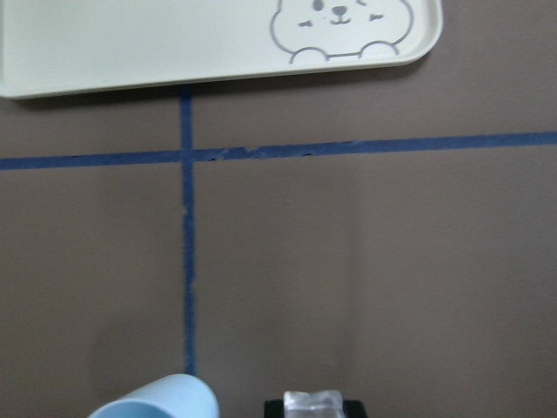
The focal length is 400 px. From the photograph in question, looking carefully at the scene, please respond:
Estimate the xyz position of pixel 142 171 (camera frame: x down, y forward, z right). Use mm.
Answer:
(-30, 325, -111)

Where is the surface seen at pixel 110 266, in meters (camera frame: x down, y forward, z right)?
(0.046, 0.321, -0.135)

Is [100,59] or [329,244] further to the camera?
[100,59]

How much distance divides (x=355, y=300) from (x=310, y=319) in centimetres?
3.7

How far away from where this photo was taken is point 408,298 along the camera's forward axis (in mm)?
300

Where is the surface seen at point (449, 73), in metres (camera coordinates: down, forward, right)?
(-0.104, 0.312, 0.132)

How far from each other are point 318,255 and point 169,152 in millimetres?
145

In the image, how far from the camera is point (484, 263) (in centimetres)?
29.8

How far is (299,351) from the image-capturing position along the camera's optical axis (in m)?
0.302

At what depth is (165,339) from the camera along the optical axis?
31.2cm

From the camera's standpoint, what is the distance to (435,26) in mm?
311

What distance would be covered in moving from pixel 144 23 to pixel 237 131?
0.121 metres

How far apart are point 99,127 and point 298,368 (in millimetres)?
250

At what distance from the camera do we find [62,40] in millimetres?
339

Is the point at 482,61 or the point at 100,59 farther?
the point at 100,59

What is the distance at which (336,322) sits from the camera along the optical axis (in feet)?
0.992

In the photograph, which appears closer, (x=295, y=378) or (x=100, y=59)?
(x=295, y=378)

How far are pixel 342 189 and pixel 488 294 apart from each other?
132mm

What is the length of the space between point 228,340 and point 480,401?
0.189 metres

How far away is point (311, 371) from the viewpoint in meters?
0.300

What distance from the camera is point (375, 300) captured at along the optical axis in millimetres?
301
